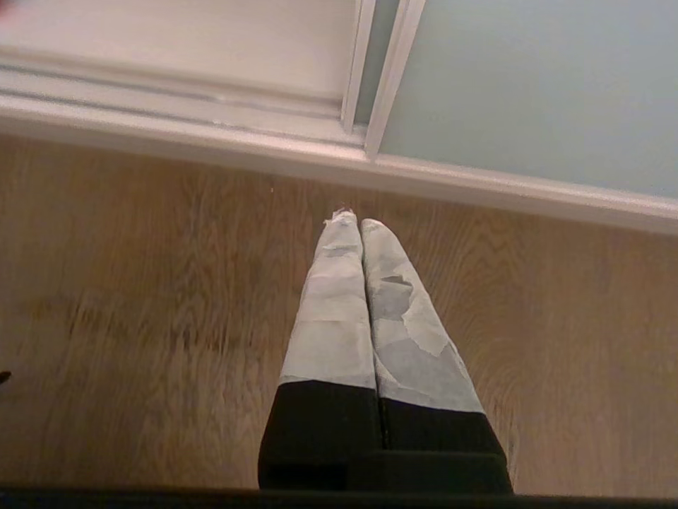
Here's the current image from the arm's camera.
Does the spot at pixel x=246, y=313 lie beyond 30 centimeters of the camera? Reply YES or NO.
YES.
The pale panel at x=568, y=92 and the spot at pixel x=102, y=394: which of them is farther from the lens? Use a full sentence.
Of the two, the pale panel at x=568, y=92 and the spot at pixel x=102, y=394, the farther is the spot at pixel x=102, y=394.
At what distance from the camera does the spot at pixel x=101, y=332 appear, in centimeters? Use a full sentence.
In this image, the depth of the spot at pixel x=101, y=332 is roughly 65.2 centimeters.
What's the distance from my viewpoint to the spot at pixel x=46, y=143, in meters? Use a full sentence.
The spot at pixel x=46, y=143 has a depth from the camera of 0.722 meters.
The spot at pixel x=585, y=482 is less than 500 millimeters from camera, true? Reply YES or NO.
NO.
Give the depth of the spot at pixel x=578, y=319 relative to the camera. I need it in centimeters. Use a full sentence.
The spot at pixel x=578, y=319 appears at a camera distance of 72.8 centimeters.
